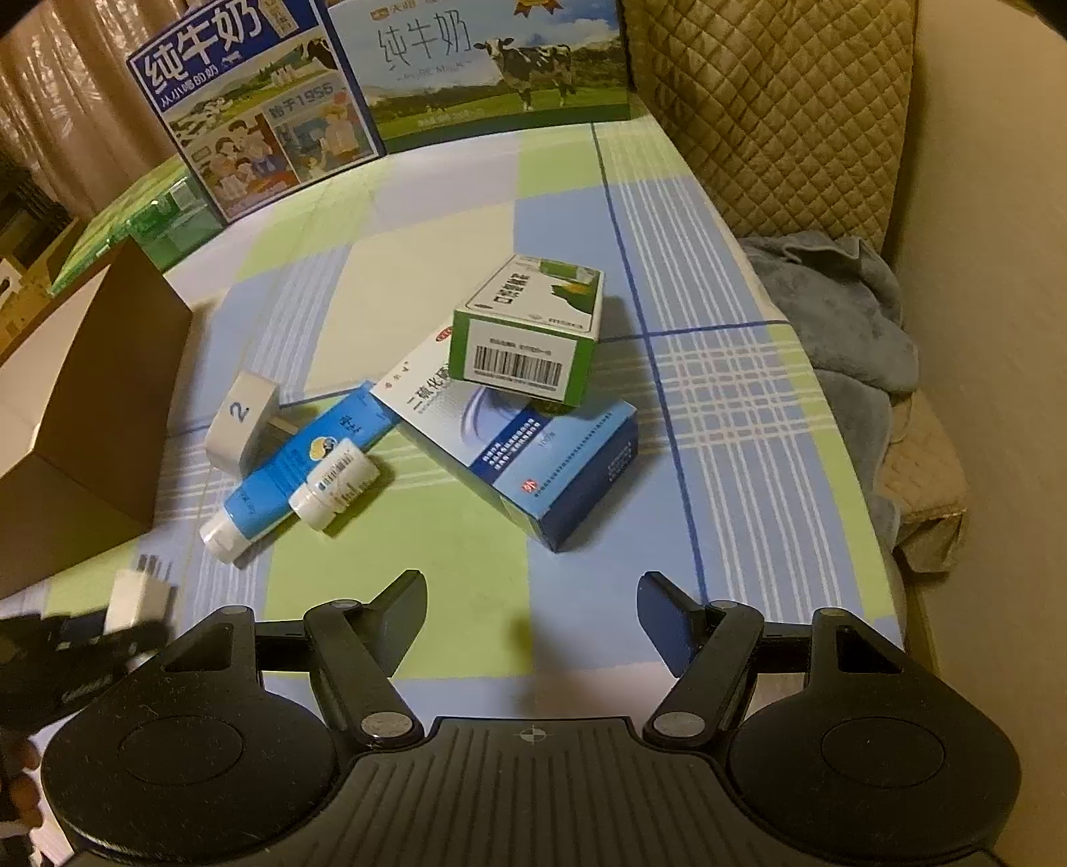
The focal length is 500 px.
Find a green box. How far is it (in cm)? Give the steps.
Pixel: (527, 332)
Edge pixels: (456, 307), (596, 340)
Span in pixels = sqrt((596 - 456)^2 + (340 - 307)^2) = 144 px
Actual span ≈ 5.5 cm
Depth = focal length * actual span / span in pixels = 500 * 5.5 / 144 = 19.1 cm
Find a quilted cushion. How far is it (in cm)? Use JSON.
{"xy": [783, 101], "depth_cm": 44.3}
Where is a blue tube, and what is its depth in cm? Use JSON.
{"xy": [257, 507], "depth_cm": 24.7}
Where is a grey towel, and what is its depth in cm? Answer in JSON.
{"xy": [835, 290], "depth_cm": 59.1}
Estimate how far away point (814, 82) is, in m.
0.413
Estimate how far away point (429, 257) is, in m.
0.354
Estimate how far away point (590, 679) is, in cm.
19.3
